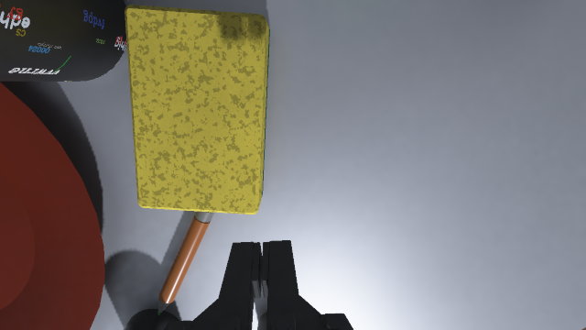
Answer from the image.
Which one is more in the foreground, the sponge @ (198,107) or the pen @ (184,258)? Answer: The sponge.
Range to the point at (248,208)? Roughly is fine. Answer: 167 mm.
What depth does the camera see the point at (49,301) at? Roughly is fine. Answer: 204 mm.
